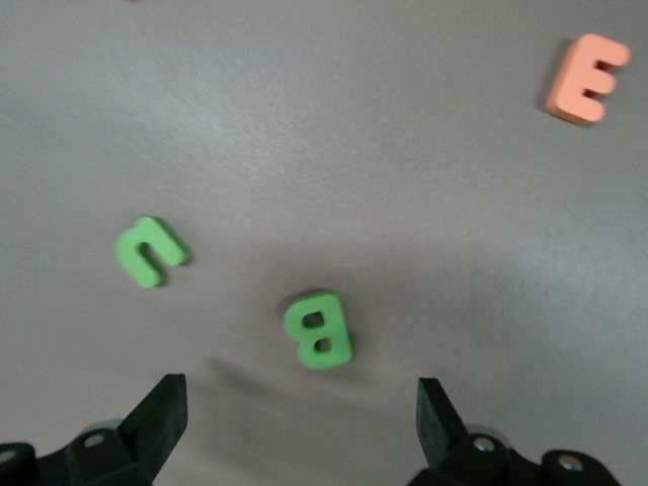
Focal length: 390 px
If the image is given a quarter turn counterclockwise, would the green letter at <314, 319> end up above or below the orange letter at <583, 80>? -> Below
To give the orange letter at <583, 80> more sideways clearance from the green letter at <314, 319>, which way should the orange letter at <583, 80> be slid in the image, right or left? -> Right
